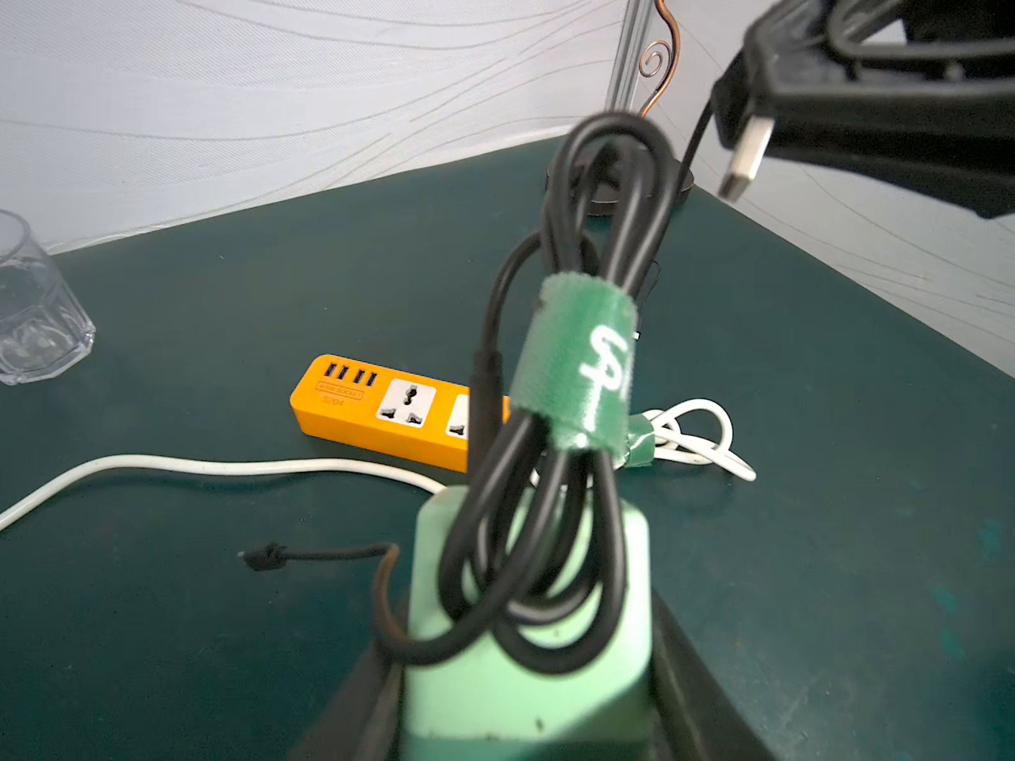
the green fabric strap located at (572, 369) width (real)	1.9 centimeters.
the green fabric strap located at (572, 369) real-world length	2.8 centimeters.
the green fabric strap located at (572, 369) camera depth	6.7 centimeters.
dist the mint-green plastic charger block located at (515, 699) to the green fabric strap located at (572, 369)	4.9 centimeters.
